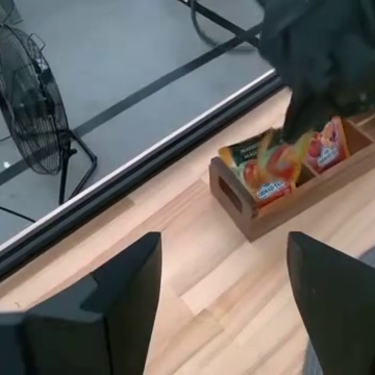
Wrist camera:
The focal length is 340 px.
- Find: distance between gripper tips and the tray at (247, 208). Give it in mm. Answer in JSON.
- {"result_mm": 202}
